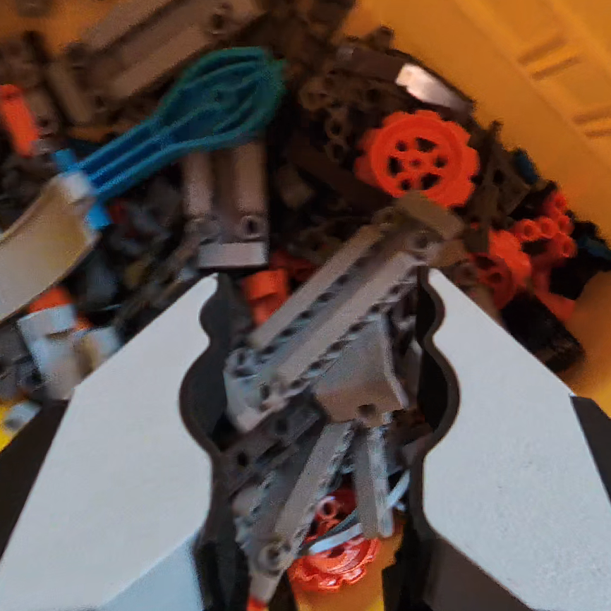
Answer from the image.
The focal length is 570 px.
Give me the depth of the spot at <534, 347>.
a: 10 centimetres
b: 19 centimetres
b
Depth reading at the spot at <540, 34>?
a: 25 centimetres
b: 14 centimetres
b
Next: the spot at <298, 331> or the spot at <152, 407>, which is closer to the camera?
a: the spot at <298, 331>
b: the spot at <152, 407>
b
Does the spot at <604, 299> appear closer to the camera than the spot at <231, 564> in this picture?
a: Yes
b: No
b
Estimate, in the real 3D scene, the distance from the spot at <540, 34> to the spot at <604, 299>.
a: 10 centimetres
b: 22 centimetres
a
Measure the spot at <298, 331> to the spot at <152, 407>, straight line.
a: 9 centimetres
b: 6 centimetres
a
